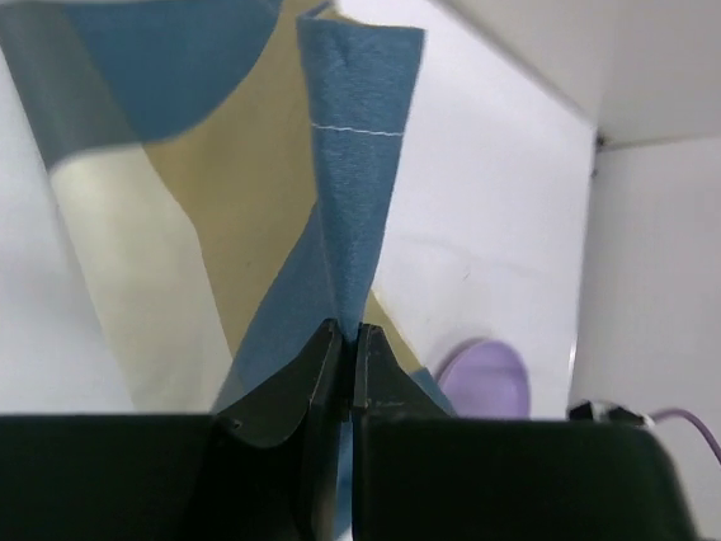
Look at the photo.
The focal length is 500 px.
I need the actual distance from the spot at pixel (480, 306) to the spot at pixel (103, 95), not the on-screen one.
Approximately 46.7 centimeters
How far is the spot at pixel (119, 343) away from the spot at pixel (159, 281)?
Approximately 5.1 centimeters
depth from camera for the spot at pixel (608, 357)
Approximately 81.8 centimeters
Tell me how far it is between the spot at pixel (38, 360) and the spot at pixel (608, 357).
Approximately 80.0 centimeters
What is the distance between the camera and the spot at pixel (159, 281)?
Approximately 36.1 centimeters
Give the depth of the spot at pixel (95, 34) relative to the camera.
Approximately 34.1 centimeters
